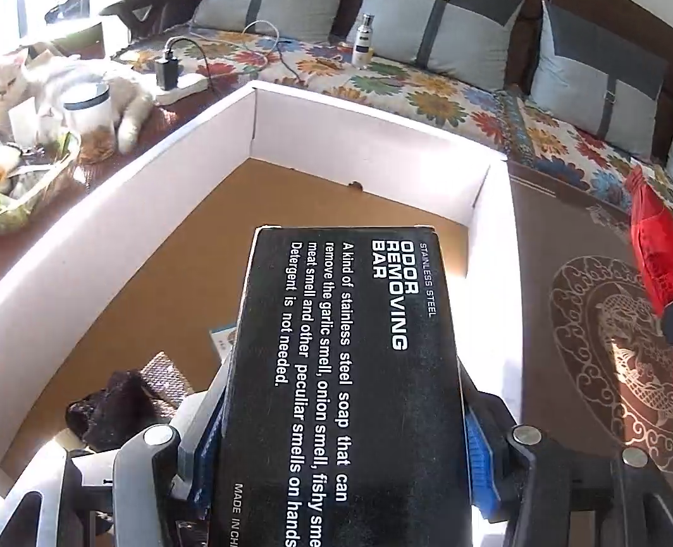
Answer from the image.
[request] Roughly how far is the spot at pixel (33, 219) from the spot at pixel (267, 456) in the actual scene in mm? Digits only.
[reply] 535
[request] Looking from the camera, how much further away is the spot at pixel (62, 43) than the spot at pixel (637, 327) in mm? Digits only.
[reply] 462
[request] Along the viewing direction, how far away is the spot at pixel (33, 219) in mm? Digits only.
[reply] 415
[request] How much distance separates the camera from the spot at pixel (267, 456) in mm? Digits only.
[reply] 81
